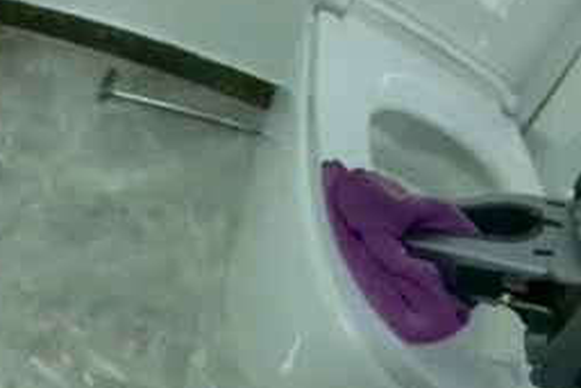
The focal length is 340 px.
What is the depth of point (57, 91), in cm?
73.9
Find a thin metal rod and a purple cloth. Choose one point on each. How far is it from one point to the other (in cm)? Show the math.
Thin metal rod: pixel (107, 89), depth: about 79.8 cm
Purple cloth: pixel (371, 214), depth: about 22.4 cm
Offset across the image: about 68.6 cm
Depth offset = 79.8 - 22.4 = 57.4 cm
Total distance = sqrt(offset across the image^2 + depth offset^2) = sqrt(68.6^2 + 57.4^2) = 89.4 cm
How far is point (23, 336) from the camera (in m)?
0.471
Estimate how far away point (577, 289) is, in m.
0.144
